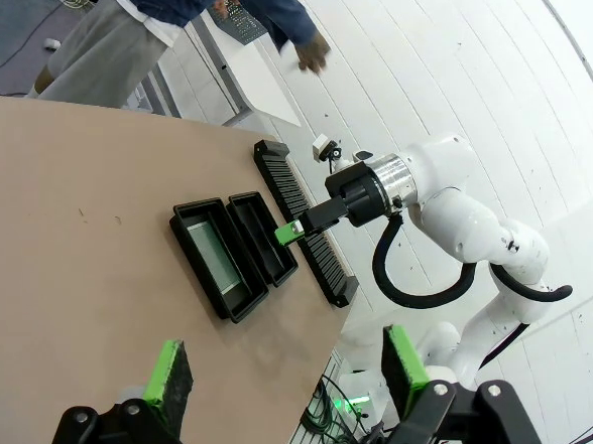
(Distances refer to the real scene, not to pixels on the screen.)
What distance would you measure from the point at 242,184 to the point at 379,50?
4.903 ft

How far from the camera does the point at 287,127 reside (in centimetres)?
209.3

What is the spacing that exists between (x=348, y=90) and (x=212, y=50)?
98.2cm

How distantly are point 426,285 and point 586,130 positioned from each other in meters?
1.305

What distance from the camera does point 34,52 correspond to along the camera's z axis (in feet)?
4.774

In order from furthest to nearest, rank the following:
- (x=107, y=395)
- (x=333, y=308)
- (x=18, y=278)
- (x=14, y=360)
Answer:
(x=333, y=308), (x=107, y=395), (x=18, y=278), (x=14, y=360)

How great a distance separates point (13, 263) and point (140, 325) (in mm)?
163

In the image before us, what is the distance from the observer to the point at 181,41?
2.271 m

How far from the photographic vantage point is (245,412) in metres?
0.456

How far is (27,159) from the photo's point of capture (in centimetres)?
32.8

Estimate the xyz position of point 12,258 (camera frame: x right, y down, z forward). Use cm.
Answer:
(-26.8, 3.3, 27.0)

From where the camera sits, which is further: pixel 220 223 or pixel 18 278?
pixel 220 223

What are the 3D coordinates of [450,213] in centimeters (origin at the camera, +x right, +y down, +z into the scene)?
(22.9, -1.3, 51.3)

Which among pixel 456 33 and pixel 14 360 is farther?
pixel 456 33

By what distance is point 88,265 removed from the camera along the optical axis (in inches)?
13.89

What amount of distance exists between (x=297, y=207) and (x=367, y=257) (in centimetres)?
116.8

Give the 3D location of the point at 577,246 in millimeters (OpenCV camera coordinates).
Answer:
(1561, 127, 1605)

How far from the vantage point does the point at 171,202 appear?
1.788ft

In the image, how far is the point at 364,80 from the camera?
191.0cm

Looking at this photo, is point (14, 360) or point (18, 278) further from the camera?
point (18, 278)

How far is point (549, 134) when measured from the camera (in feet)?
5.261

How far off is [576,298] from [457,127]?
120.6cm

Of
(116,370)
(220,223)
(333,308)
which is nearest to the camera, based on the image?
(116,370)
